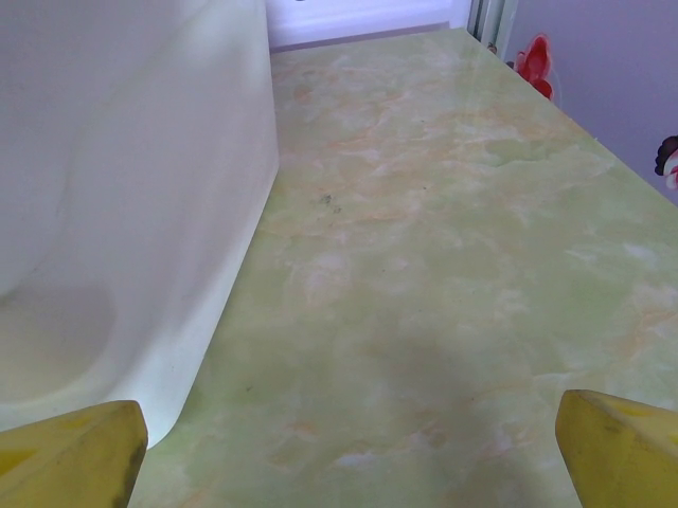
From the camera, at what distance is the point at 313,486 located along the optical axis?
14.3cm

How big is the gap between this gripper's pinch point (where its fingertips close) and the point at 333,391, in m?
0.076

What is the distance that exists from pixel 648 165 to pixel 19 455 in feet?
1.268

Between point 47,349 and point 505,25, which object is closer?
point 47,349

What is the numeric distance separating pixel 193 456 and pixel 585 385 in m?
0.154

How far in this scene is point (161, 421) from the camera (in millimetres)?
150

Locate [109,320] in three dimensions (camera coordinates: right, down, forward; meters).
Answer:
(-0.064, 0.018, 0.113)

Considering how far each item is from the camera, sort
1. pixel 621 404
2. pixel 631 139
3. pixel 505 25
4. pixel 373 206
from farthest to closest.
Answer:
pixel 505 25, pixel 631 139, pixel 373 206, pixel 621 404

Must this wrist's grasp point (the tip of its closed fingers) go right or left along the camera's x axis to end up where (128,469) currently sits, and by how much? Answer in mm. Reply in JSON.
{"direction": "left", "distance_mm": 48}

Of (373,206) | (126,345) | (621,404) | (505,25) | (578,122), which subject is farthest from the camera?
(505,25)

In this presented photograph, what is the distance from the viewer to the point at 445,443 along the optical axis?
15.1 centimetres

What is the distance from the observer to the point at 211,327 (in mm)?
183

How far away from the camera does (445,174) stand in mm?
259

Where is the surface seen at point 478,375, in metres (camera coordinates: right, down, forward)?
(0.056, 0.049, 0.168)

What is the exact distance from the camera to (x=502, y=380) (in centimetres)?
16.6

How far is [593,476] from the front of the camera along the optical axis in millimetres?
81

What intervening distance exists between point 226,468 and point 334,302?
0.082m

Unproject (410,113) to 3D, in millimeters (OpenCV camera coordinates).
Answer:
(52, -106, 310)

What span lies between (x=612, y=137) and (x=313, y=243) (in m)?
0.277

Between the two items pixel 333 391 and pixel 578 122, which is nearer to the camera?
pixel 333 391

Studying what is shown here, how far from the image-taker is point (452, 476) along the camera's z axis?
0.144 meters

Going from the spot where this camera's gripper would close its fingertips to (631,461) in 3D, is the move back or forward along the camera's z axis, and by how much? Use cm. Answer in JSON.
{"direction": "back", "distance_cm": 2.3}

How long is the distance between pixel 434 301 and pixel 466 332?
2.1 cm

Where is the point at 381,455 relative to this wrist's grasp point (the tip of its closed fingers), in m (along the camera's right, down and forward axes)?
(0.013, 0.037, 0.056)

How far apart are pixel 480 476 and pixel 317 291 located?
4.04 inches

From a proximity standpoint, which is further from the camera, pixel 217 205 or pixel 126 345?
pixel 217 205

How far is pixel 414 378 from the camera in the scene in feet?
0.553
